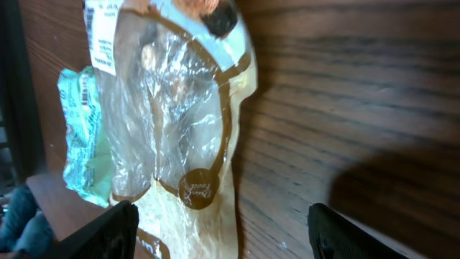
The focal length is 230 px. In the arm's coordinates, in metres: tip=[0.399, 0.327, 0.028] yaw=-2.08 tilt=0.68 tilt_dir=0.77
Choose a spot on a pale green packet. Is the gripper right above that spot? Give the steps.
Pale green packet: pixel (88, 169)
Where the gripper would land: (267, 183)
Error right in the picture ≈ -0.152 m
Error up in the picture ≈ -0.024 m, after correcting for the viewing angle (in raw pixels, the point is above the landing spot)
Picture right, in the arm's axes = (cos(yaw), sin(yaw)) = (cos(-2.08), sin(-2.08)) = (-0.487, -0.873)
Picture up, in the arm's axes = (-sin(yaw), cos(yaw)) = (0.873, -0.487)
Move = error right × picture right + error up × picture up = -0.152 × (-0.487, -0.873) + (-0.024) × (0.873, -0.487) = (0.053, 0.144) m
Goal = tip + move = (0.399, 0.327) + (0.053, 0.144) = (0.452, 0.471) m
Distance to move = √(0.053² + 0.144²) = 0.153 m
Lined up (within 0.02 m)? 0.153 ≥ 0.02, so no
